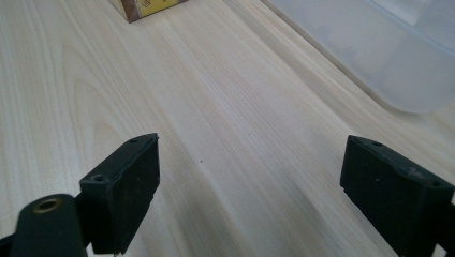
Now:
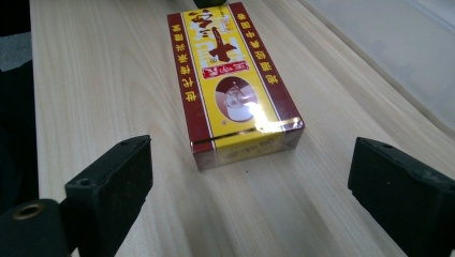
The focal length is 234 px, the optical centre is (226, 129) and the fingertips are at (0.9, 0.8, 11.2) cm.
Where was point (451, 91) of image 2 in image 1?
[386, 69]
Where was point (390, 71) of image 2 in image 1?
[335, 54]
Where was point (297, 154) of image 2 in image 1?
[252, 141]
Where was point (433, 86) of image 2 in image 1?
[371, 65]
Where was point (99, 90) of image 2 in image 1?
[37, 89]
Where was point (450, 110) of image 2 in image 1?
[387, 87]
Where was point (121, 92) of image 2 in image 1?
[64, 90]
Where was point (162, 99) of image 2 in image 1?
[110, 94]
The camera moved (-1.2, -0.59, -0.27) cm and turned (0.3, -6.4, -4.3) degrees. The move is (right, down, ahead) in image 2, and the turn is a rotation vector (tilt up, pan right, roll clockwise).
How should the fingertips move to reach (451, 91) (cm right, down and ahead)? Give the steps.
Same point in image 1: (386, 69)
Lens distortion: small
Without the rotation = (386, 69) rotated by (-0.3, 6.4, 4.3) degrees = (432, 79)
Disparity in x = 432 − 451 = -19 px
Pixels from centre = 432 − 226 = 206 px
Depth = (focal length × move right − pixels from centre × move ahead) ÷ disparity = (234 × (-1.2) − 206 × (-0.27)) ÷ (-19) = (-280.8 − (-55.62)) ÷ (-19) = -225.18 ÷ (-19) = 11.9 cm
Right of the camera = (x − centre x) × depth ÷ focal length = (451 − 226) × 11.9 ÷ 234 = 11.4 cm
Down from the camera = (y − centre y) × depth ÷ focal length = (91 − 129) × 11.9 ÷ 234 = -1.9 cm
Offset = (right, down, depth) − fingertips = (11.4, -1.9, 11.9) − (0.9, 0.8, 11.2) = (10.5, -2.7, 0.7) cm
Between the fingers? no
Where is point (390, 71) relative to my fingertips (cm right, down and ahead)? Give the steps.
Same point in image 1: (335, 54)
Lens distortion: small
Without the rotation = (335, 54) rotated by (-0.3, 6.4, 4.3) degrees = (374, 61)
Disparity in x = 374 − 390 = -16 px
Pixels from centre = 374 − 226 = 148 px
Depth = (focal length × move right − pixels from centre × move ahead) ÷ disparity = (234 × (-1.2) − 148 × (-0.27)) ÷ (-16) = (-280.8 − (-39.96)) ÷ (-16) = -240.84 ÷ (-16) = 15.1 cm
Right of the camera = (x − centre x) × depth ÷ focal length = (390 − 226) × 15.1 ÷ 234 = 10.6 cm
Down from the camera = (y − centre y) × depth ÷ focal length = (71 − 129) × 15.1 ÷ 234 = -3.7 cm
Offset = (right, down, depth) − fingertips = (10.6, -3.7, 15.1) − (0.9, 0.8, 11.2) = (9.7, -4.5, 3.9) cm
Between the fingers? no
